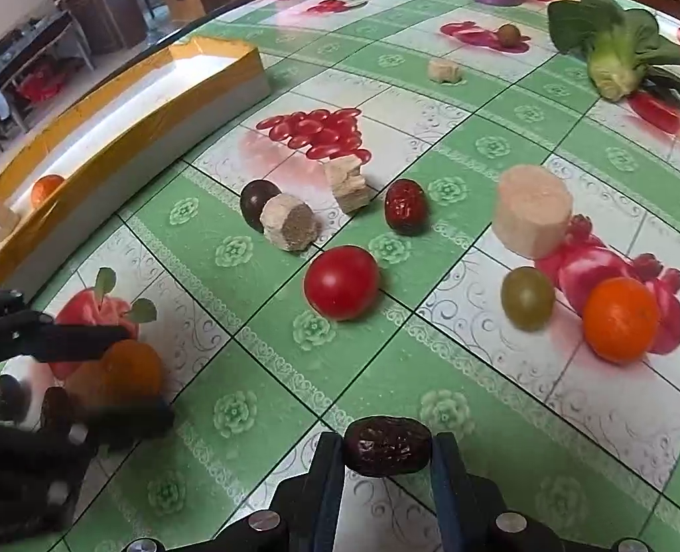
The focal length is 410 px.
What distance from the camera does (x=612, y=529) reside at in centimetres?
10.6

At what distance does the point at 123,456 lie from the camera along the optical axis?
0.521 ft

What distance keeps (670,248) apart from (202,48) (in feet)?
1.293

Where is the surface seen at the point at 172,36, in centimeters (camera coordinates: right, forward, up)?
(-23.4, 45.9, 33.6)

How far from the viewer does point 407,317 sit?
173 millimetres

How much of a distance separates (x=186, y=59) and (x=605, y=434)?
1.502 feet

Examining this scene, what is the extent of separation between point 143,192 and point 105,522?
0.691 feet

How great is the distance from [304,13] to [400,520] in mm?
503

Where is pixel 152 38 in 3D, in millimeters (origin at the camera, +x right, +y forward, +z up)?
(-1154, 1981, 1478)

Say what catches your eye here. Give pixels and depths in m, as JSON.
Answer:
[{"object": "dark wrinkled date", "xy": [387, 446], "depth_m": 0.107}]

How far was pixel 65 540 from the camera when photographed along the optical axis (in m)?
0.137

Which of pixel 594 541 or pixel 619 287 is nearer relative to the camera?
pixel 594 541

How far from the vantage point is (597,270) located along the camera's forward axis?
169 millimetres

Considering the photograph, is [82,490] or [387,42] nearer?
[82,490]

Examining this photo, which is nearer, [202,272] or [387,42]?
[202,272]

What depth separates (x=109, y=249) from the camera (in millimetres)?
237

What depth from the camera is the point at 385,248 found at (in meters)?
0.195

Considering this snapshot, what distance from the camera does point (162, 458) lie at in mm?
155
